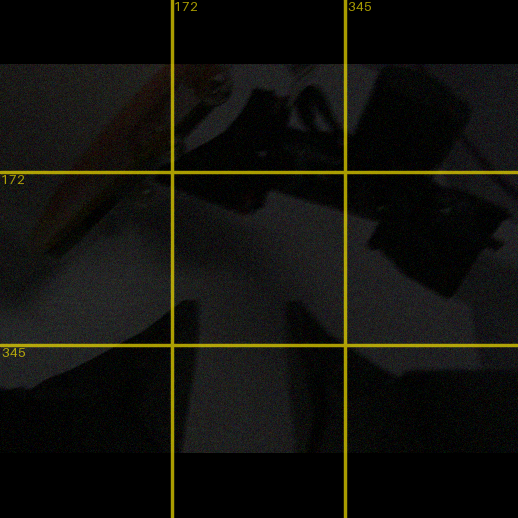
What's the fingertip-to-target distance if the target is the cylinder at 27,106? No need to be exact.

5 in.

